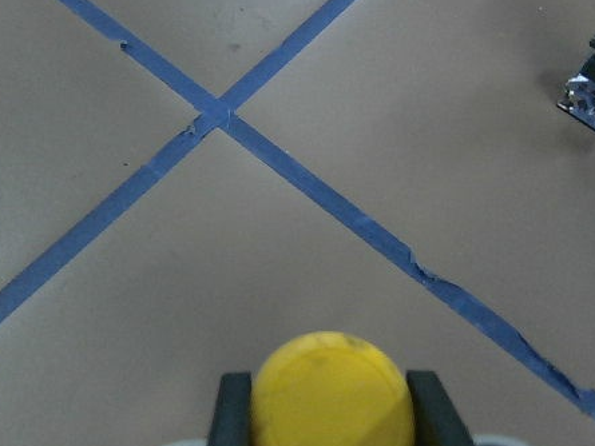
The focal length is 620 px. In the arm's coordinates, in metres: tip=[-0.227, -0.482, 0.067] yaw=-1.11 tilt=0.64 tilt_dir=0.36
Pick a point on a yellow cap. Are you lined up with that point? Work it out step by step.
Yellow cap: at (330, 398)
Spot straight below the gripper: (327, 411)
Error right in the image ≈ -0.003 m
Error up in the image ≈ -0.002 m
Image right, in the arm's axes = (cos(yaw), sin(yaw)) = (cos(-1.11), sin(-1.11)) = (0.445, -0.896)
Image up, in the arm's axes = (-sin(yaw), cos(yaw)) = (0.896, 0.445)
Move = error right × image right + error up × image up = -0.003 × (0.445, -0.896) + (-0.002) × (0.896, 0.445) = (-0.003, 0.002) m
Goal = tip + move = (-0.227, -0.482) + (-0.003, 0.002) = (-0.230, -0.480) m
Length of the move = √((-0.003)² + 0.002²) = 0.004 m
Lined up (within 0.02 m)? 0.004 < 0.02, so yes
